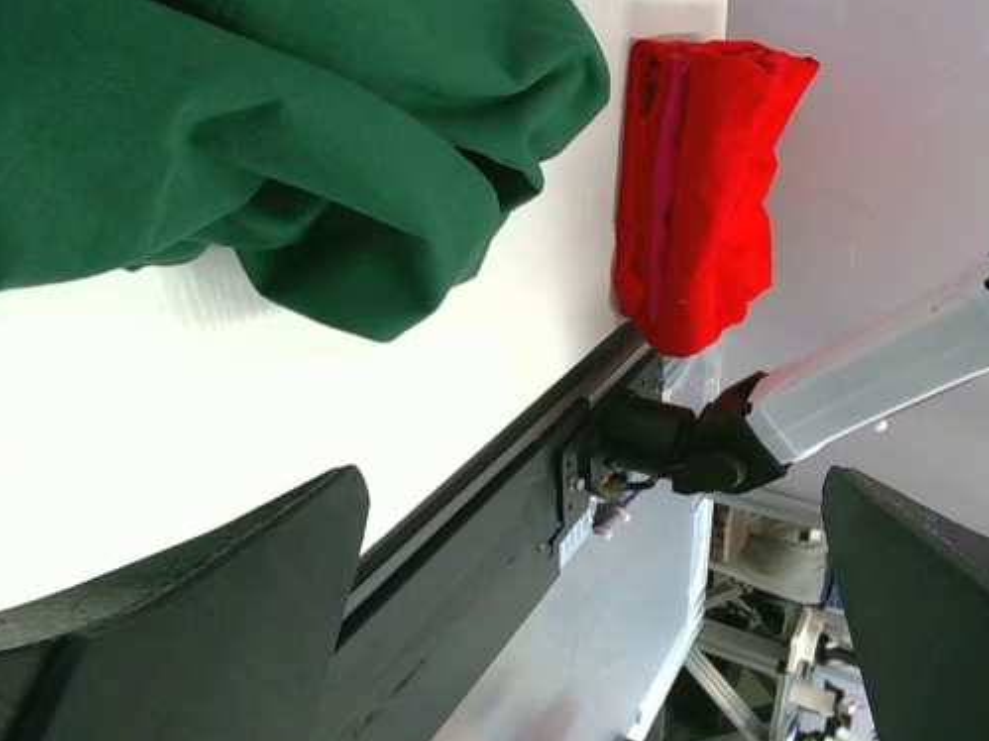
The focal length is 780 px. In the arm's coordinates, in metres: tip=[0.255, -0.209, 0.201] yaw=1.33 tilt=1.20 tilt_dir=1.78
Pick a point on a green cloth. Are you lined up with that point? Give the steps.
Green cloth: pixel (324, 90)
Going straight down, the gripper lands at: (3, 336)
Offset right in the image ≈ 0.057 m
Offset up in the image ≈ 0.061 m
Image right, in the arm's axes = (cos(yaw), sin(yaw)) = (cos(1.33), sin(1.33)) = (0.238, 0.971)
Image up, in the arm's axes = (-sin(yaw), cos(yaw)) = (-0.971, 0.238)
Move = offset right × image right + offset up × image up = 0.057 × (0.238, 0.971) + 0.061 × (-0.971, 0.238) = (-0.046, 0.070) m
Goal = tip + move = (0.255, -0.209) + (-0.046, 0.070) = (0.209, -0.139) m
Length of the move = √((-0.046)² + 0.070²) = 0.084 m
Lined up (within 0.02 m)? 0.084 ≥ 0.02, so no
